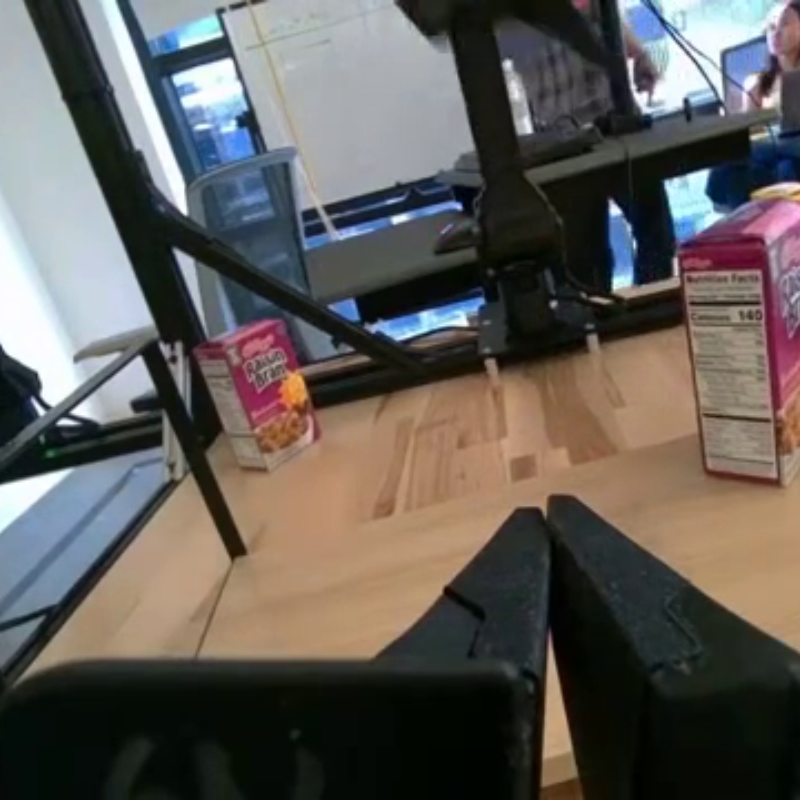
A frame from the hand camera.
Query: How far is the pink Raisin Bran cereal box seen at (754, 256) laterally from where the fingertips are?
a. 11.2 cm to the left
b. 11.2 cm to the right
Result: b
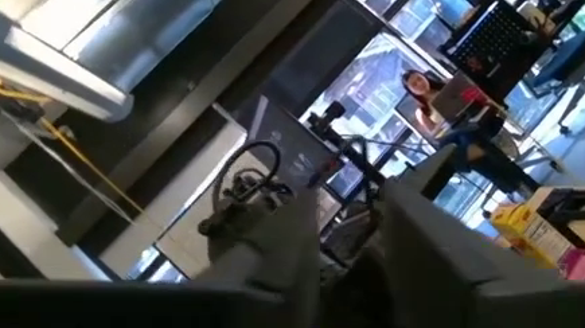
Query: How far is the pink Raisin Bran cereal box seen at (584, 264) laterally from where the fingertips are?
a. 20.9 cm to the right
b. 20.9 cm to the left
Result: a
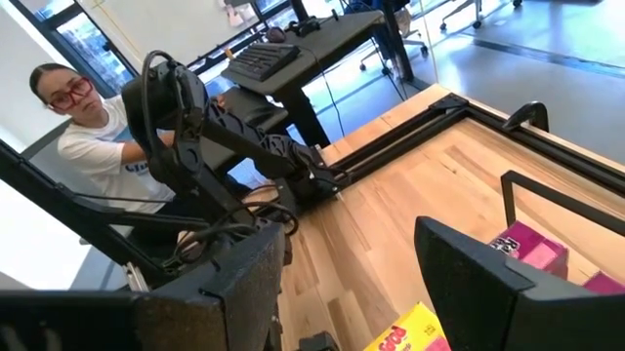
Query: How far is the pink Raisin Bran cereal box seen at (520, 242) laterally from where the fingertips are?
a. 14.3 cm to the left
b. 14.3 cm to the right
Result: b
